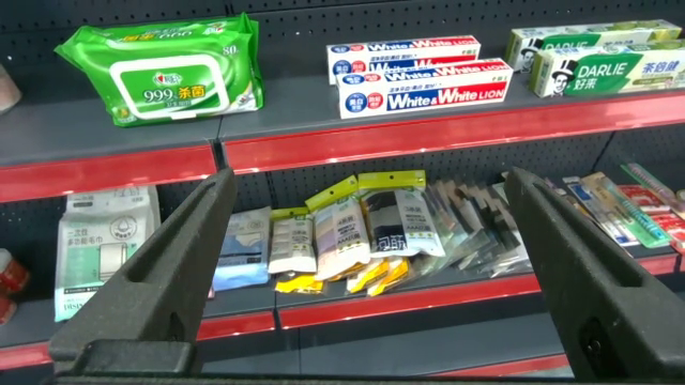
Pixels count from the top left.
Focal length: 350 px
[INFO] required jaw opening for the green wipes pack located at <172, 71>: 0.111 m
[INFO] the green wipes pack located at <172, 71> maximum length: 0.183 m
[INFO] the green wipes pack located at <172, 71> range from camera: 0.394 m
